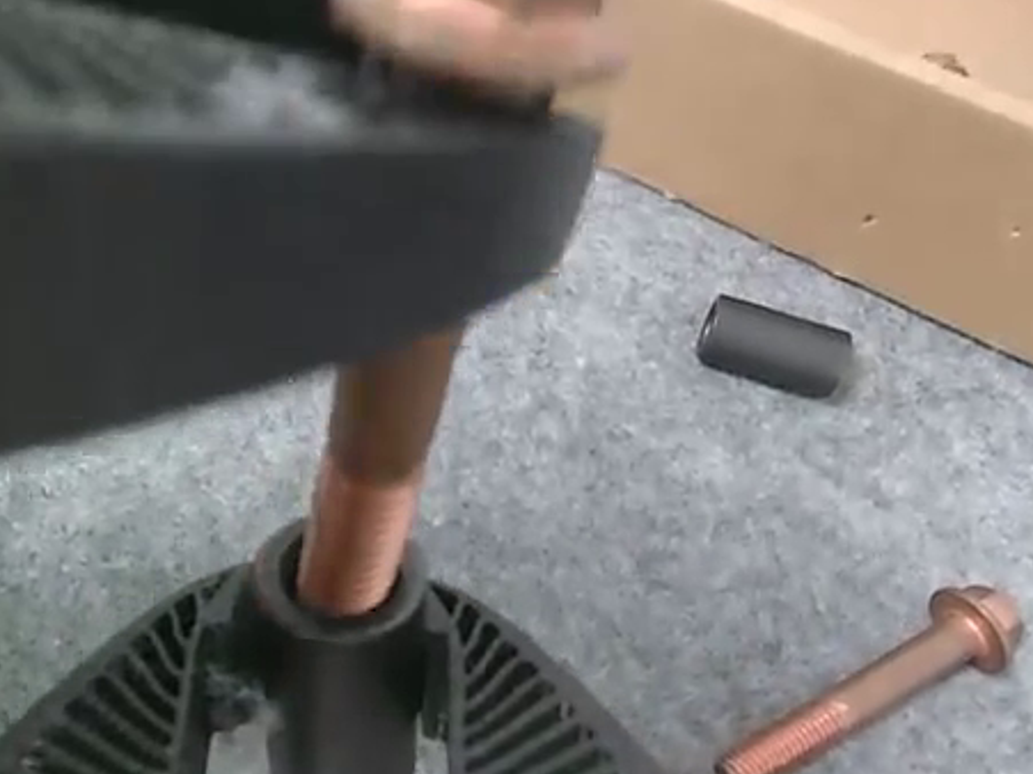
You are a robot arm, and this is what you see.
- Quick question, how long is the loose sleeve near (770, 349)? Tell me briefly.
- 3.7 cm.
- Which is closer to where the photo was taken from, the black sleeve near (335, 729) or the loose sleeve near (770, 349)? Tell me briefly.
- That would be the black sleeve.
- Jaw opening for the loose sleeve near (770, 349)? Tell me briefly.
- Looks like 1.8 cm.
- Could you tell me how far apart the black sleeve near (335, 729) and the loose sleeve near (770, 349) really are? Tell me briefly.
- About 18.2 cm, straight-line.
